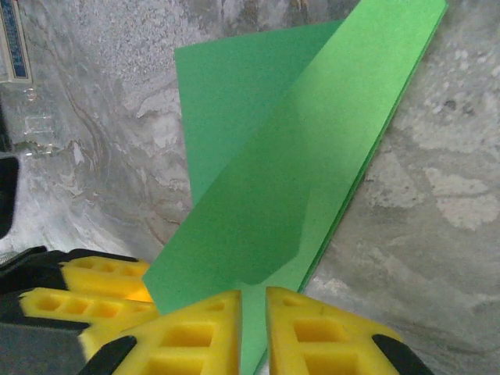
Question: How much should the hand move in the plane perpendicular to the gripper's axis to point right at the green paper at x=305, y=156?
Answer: Right 1.5 cm, up 4.2 cm

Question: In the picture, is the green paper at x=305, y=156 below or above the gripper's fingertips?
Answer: Above

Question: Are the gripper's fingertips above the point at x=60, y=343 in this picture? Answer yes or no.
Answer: Yes

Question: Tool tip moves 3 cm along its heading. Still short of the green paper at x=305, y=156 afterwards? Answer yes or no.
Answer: No

